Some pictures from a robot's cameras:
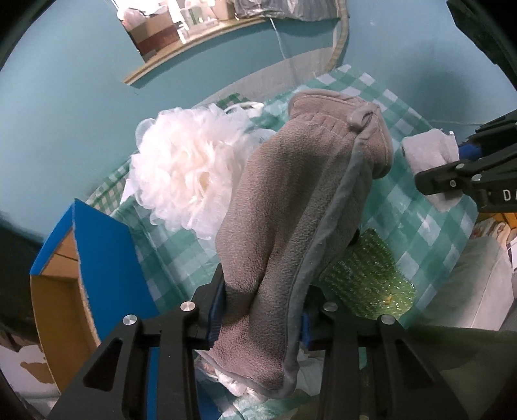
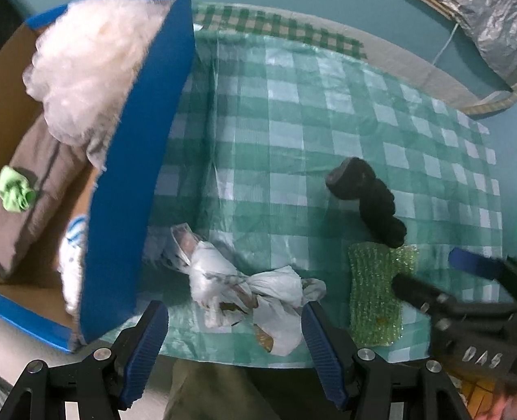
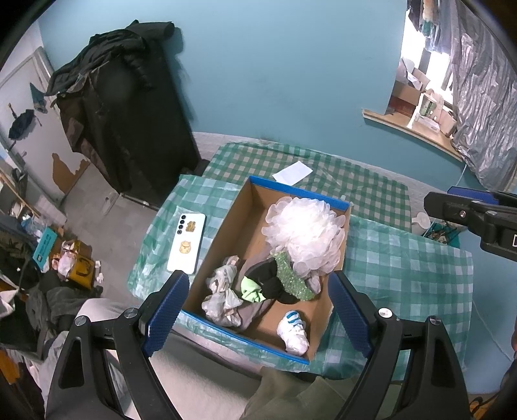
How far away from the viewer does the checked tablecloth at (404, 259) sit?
Approximately 0.398 metres.

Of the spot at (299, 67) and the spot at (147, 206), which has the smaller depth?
The spot at (299, 67).

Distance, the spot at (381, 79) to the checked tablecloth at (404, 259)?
Approximately 0.691 metres.

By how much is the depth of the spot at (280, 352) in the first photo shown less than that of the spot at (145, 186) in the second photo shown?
0.106 metres.

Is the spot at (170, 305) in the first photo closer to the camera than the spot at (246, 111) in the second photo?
Yep.

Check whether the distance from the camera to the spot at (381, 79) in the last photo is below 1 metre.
Yep.

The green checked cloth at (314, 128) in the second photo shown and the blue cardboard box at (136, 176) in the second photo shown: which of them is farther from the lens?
The green checked cloth.

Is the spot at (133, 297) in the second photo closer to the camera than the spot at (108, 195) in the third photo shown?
Yep.

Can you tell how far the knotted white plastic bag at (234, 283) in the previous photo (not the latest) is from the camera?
Approximately 0.179 metres.

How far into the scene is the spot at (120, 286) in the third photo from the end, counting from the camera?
Approximately 0.174 metres.

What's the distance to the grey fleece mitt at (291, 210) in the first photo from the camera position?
Approximately 0.105 metres.

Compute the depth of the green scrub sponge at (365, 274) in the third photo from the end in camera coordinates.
Approximately 0.177 metres.

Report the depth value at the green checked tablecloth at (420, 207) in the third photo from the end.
Approximately 0.195 metres.

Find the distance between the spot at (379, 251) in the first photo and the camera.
Approximately 0.178 metres.

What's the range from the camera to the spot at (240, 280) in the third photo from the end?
Approximately 0.094 metres.

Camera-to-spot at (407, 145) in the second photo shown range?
Approximately 0.274 metres.

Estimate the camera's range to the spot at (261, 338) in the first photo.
Approximately 0.082 metres.

